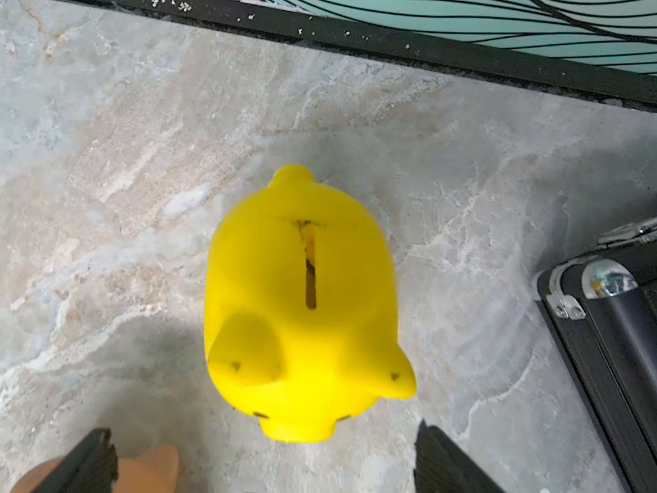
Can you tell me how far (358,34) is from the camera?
12.42 inches

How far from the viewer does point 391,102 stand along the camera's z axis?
30.1cm

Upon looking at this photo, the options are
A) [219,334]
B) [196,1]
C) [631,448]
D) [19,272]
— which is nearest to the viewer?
[219,334]

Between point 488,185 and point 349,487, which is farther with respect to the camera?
point 488,185

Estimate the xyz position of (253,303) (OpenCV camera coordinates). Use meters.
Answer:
(-0.032, 0.022, 0.156)

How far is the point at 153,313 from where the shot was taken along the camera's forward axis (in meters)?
0.242

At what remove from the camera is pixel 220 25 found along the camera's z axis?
0.294 meters

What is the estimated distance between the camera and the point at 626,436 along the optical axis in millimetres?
251

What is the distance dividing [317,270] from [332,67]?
19.1 centimetres

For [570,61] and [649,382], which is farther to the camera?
[570,61]

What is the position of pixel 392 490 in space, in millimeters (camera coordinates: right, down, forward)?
(36, 141, 256)

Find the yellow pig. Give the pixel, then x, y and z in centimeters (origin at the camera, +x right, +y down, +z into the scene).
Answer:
(302, 307), at (-1.2, 2.3, 15.8)

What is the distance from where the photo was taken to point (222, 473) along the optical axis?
0.775 ft

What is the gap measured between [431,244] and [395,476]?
0.142 meters

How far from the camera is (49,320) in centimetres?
22.7

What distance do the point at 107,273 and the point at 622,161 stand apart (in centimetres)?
37.5

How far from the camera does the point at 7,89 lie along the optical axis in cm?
24.6

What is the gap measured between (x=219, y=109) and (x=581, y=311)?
0.847ft
